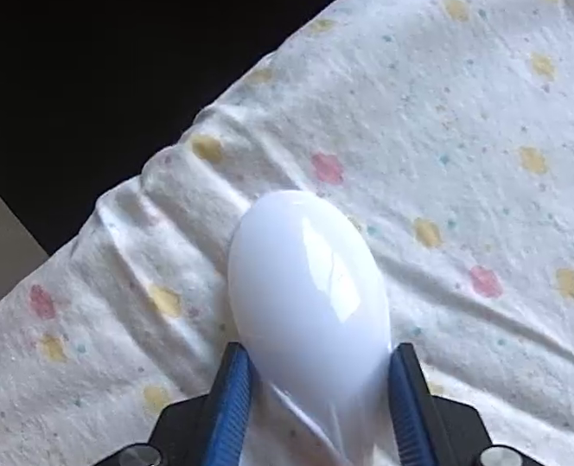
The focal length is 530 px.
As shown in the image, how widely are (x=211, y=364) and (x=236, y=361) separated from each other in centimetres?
1.3

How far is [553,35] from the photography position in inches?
5.31

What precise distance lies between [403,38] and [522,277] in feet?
0.232

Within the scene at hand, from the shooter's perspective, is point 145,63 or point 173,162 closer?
point 173,162

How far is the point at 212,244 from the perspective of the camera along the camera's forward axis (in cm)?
12.8

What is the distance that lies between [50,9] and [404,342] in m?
1.022

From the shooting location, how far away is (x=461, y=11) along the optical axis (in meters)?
0.135

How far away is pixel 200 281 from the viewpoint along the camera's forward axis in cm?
12.7

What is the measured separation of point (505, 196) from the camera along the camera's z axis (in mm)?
129

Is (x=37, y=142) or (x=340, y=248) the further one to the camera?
(x=37, y=142)

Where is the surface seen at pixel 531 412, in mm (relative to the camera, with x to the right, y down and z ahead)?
(63, 47, 123)

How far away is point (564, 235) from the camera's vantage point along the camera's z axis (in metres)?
0.128

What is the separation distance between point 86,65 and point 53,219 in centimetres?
27.9

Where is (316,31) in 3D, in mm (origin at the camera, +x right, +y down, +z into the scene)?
(8, -54, 135)

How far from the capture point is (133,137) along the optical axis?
85.3cm

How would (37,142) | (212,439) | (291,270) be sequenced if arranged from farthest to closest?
(37,142)
(291,270)
(212,439)

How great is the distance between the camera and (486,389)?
12.4cm

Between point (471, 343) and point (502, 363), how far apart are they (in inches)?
0.41

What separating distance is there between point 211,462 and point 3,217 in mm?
925

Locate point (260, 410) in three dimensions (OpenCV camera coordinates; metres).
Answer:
(-0.007, 0.043, 0.124)

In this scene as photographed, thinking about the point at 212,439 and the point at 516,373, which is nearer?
the point at 212,439

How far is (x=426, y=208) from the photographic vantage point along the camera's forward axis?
0.129 meters

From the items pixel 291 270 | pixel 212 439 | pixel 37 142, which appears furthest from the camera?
pixel 37 142
